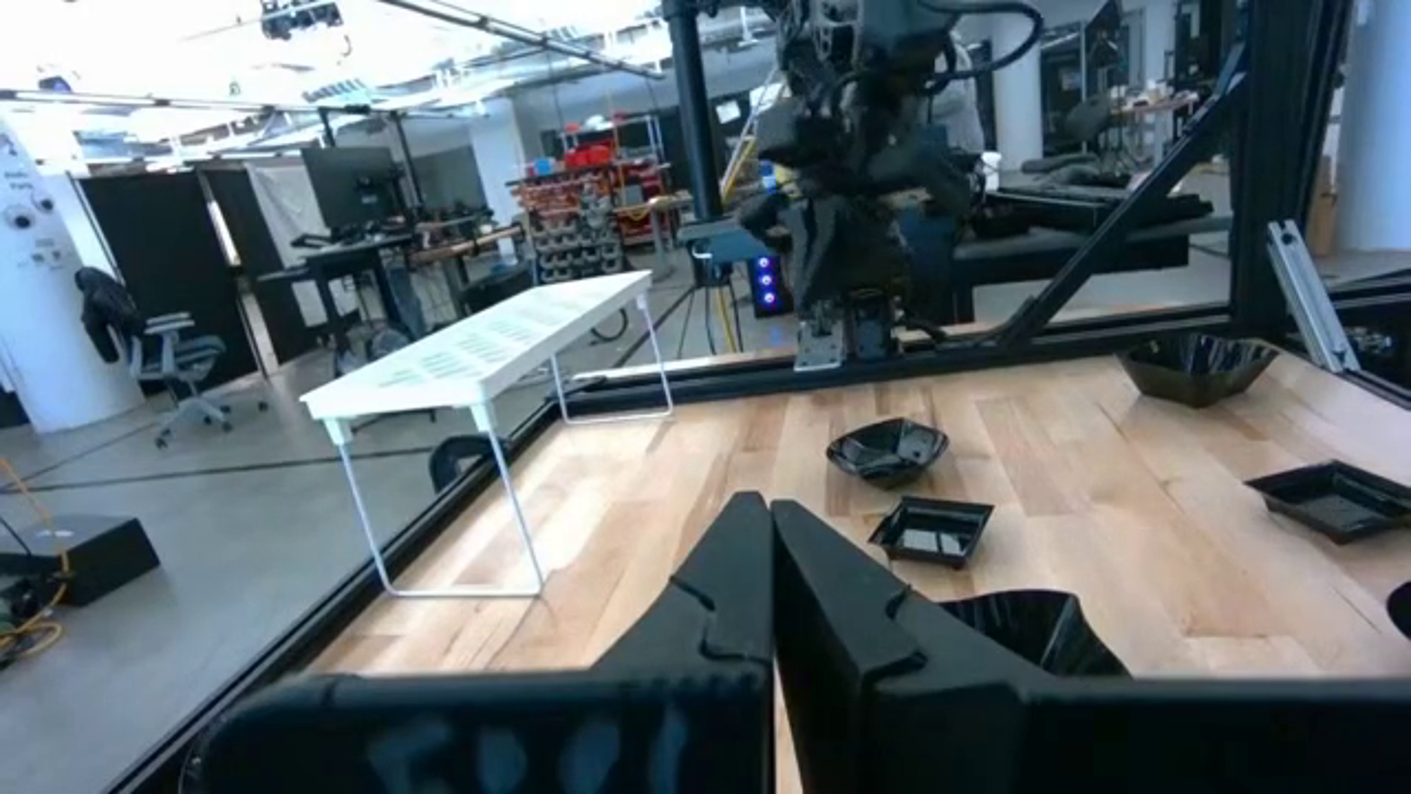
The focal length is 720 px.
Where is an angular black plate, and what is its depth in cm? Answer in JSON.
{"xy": [933, 528], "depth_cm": 43.0}
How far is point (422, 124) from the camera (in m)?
4.381
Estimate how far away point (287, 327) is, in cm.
456.0
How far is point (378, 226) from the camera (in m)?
3.984
